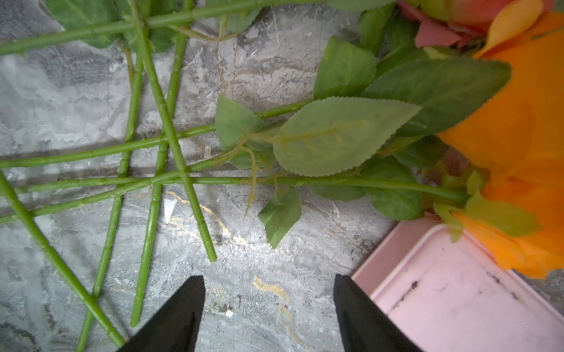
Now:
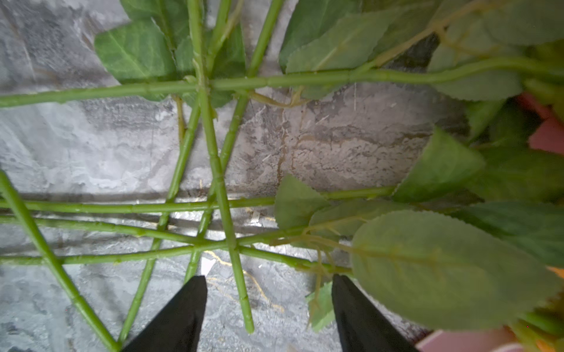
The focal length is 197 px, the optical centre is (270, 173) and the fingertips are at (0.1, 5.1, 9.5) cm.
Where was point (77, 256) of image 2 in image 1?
[45, 206]
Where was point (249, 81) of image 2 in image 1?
[177, 16]
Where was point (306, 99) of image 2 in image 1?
[232, 32]
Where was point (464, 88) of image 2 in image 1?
[351, 1]
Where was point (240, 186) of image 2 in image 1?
[190, 124]
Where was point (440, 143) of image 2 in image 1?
[336, 45]
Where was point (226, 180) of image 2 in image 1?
[177, 119]
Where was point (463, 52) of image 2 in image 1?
out of view
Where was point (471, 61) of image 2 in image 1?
out of view
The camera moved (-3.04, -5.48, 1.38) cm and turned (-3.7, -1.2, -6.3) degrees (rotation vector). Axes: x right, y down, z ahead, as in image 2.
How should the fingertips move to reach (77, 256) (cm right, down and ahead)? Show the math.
Match in image 1: (45, 206)
Lens distortion: small
With the camera's turn undone = (45, 206) rotated by (3.7, 1.2, 6.3) degrees = (54, 169)
Parallax in y = 169 - 256 = -87 px
Pixels from centre = 169 - 173 = -4 px
Depth = (focal length · move down - pixels from centre · move ahead) / parallax = (197 · (-5.48) - (-4) · 1.38) / (-87) = (-1079.56 - (-5.52)) / (-87) = -1074.04 / (-87) = 12.3 cm
Right of the camera ≈ -12.1 cm
Down from the camera ≈ 4.9 cm
From the fingertips = (right, down, depth) - fingertips = (-12.1, 4.9, 12.3) - (0.1, 5.1, 9.5) = (-12.2, -0.2, 2.8) cm
Would closing now pinch that exact spot? no
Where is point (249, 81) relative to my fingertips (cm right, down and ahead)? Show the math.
Match in image 1: (177, 16)
Lens distortion: small
With the camera's turn undone = (177, 16) rotated by (3.7, 1.2, 6.3) degrees = (196, -14)
Parallax in y = -14 - 81 = -95 px
Pixels from centre = -14 - 173 = -187 px
Depth = (focal length · move down - pixels from centre · move ahead) / parallax = (197 · (-5.48) - (-187) · 1.38) / (-95) = (-1079.56 - (-258.06)) / (-95) = -821.5 / (-95) = 8.6 cm
Right of the camera ≈ -0.9 cm
Down from the camera ≈ -3.7 cm
From the fingertips = (right, down, depth) - fingertips = (-0.9, -3.7, 8.6) - (0.1, 5.1, 9.5) = (-1.0, -8.8, -0.9) cm
Would closing now pinch that exact spot? no
